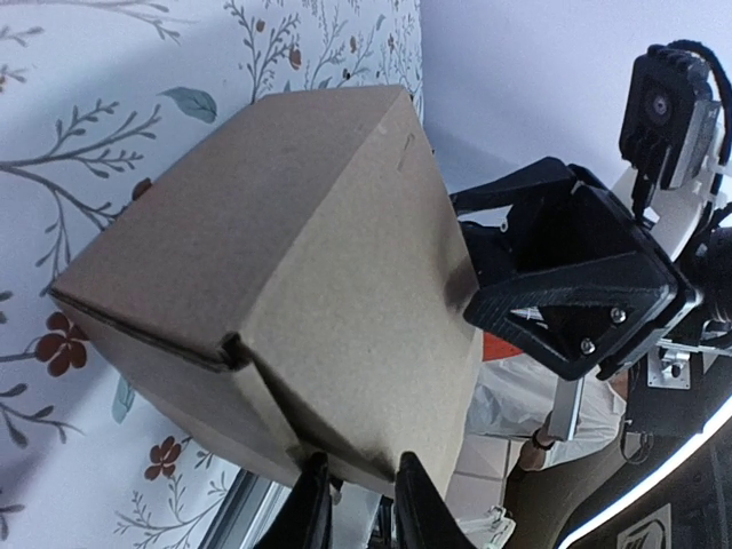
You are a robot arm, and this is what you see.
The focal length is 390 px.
[request] Fingertip proximity: the floral cloth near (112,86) or the cardboard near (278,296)?
[reply] cardboard
